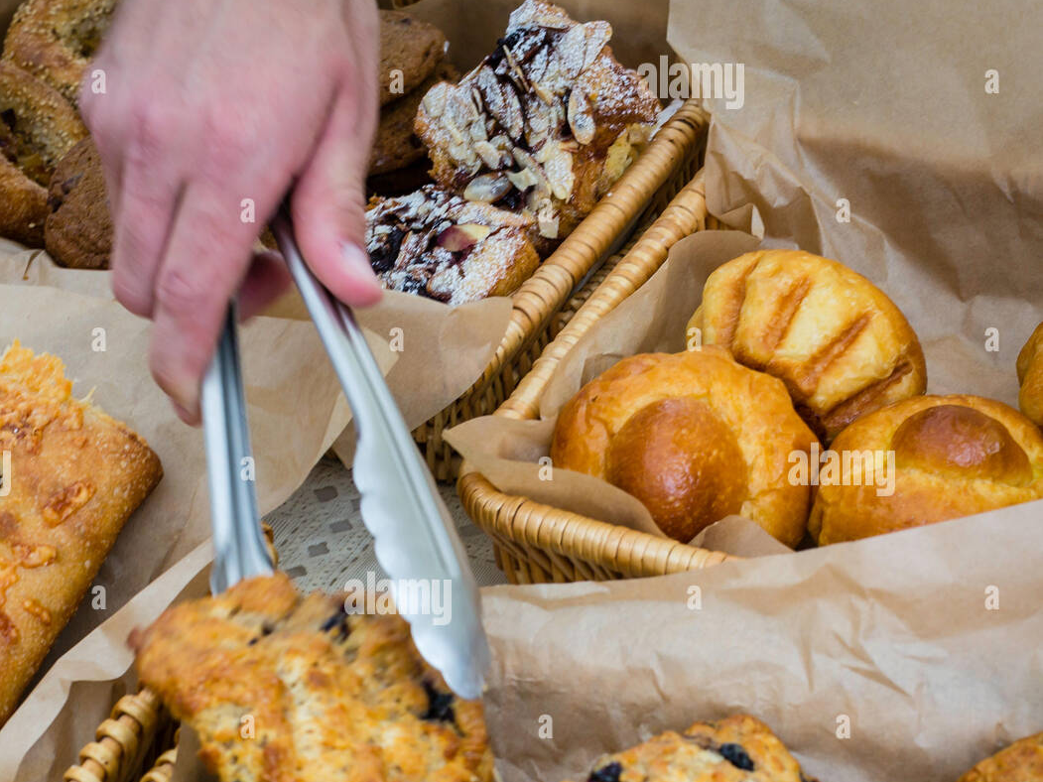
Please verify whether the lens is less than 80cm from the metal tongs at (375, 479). yes
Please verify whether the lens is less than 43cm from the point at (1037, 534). no
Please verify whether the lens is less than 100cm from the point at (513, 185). yes
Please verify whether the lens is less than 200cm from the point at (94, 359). yes
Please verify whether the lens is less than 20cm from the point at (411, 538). no
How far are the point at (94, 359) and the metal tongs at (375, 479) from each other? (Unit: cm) approximately 28.1cm
